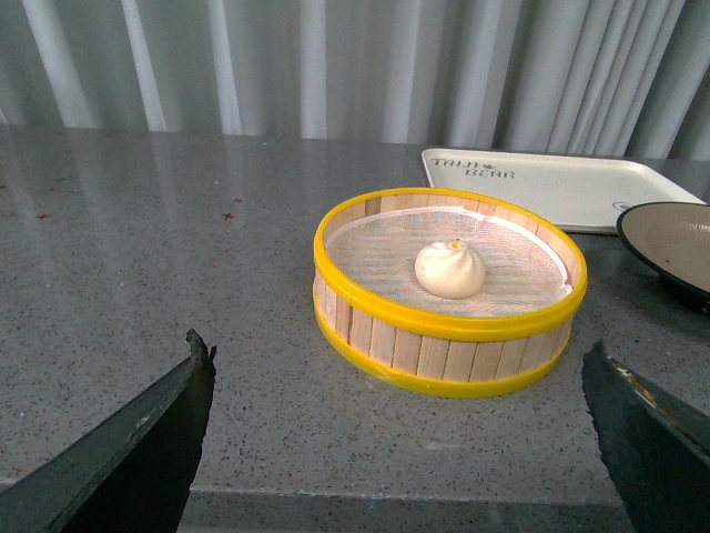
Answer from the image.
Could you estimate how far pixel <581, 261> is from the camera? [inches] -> 13.5in
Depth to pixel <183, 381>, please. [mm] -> 84mm
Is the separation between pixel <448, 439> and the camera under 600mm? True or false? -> true
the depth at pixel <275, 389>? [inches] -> 11.9in
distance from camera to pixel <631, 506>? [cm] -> 8.5cm
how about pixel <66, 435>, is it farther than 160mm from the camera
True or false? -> true
